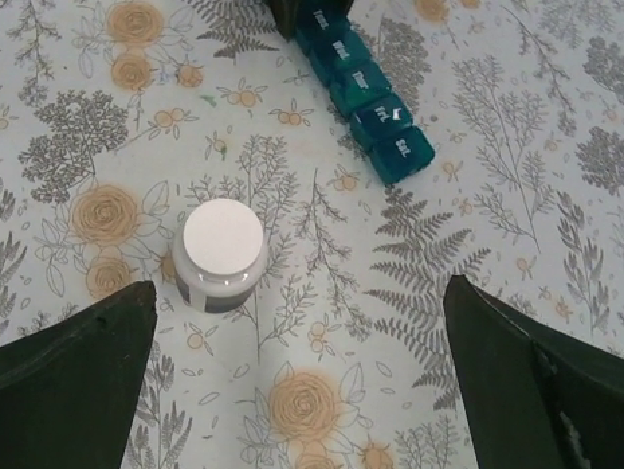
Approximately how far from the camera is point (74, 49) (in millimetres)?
358

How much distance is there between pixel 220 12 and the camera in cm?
39.1

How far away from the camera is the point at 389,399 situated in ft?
1.096

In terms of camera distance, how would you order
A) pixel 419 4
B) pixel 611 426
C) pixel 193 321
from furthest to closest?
pixel 419 4 > pixel 193 321 > pixel 611 426

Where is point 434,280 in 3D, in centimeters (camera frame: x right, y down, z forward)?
(8.4, 3.1, 36.5)

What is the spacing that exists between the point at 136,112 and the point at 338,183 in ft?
0.482

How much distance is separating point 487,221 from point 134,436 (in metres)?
0.275

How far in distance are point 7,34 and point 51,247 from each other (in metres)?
0.156

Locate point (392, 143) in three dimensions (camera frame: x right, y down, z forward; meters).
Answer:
(0.056, -0.063, 0.364)

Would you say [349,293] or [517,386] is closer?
[517,386]

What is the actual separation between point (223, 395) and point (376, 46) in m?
0.282

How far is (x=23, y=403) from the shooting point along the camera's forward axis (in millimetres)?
80

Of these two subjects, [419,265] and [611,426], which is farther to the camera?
[419,265]

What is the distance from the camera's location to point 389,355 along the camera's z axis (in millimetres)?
342

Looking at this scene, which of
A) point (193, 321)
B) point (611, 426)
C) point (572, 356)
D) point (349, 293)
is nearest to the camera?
point (611, 426)

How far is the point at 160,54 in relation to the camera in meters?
0.371

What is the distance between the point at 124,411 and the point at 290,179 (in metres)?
0.255

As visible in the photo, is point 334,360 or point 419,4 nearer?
point 334,360

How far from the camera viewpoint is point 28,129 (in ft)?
1.100

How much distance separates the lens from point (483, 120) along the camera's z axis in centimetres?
41.4

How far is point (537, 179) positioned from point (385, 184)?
0.126 metres

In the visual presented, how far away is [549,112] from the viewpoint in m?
0.430

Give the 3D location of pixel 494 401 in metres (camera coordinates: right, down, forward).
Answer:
(0.039, 0.036, 0.113)
